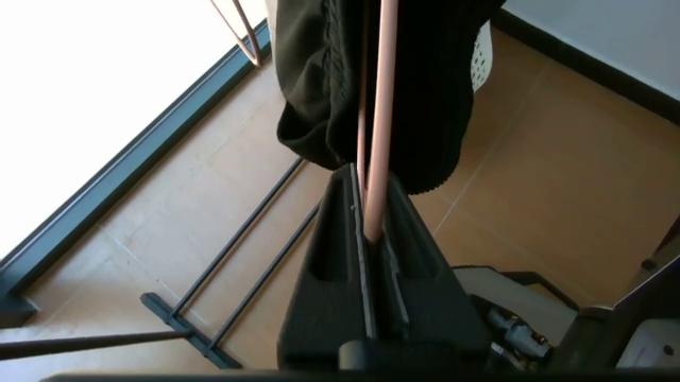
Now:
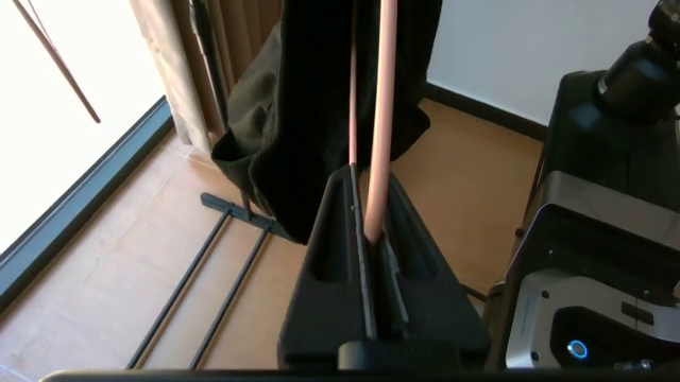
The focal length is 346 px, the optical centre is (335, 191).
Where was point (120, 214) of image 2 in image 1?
[215, 132]
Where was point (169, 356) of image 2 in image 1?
[242, 267]
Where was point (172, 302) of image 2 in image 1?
[250, 223]
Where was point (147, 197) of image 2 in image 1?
[239, 120]
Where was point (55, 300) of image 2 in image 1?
[157, 199]
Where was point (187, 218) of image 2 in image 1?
[272, 146]
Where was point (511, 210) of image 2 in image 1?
[618, 204]
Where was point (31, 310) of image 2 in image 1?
[139, 202]
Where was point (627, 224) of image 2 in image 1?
out of view
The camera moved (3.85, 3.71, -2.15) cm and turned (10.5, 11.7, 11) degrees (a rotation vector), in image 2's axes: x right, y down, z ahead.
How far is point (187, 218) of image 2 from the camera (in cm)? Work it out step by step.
In image 1: (272, 146)
Lens distortion: small
Corrected for the turn = (272, 146) rotated by (-10.5, -11.7, -11) degrees = (194, 229)
Disparity in y = 229 - 218 = 11 px
Pixels from centre = 229 - 191 = 38 px
Depth = (focal length * move down - pixels from centre * move ahead) / disparity = (346 * 3.71 - 38 * (-2.15)) / 11 = (1283.66 - (-81.7)) / 11 = 1365.36 / 11 = 124.1 cm
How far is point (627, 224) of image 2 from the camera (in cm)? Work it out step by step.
In image 1: out of view, so can't triangulate
Depth ≈ 36.7 cm
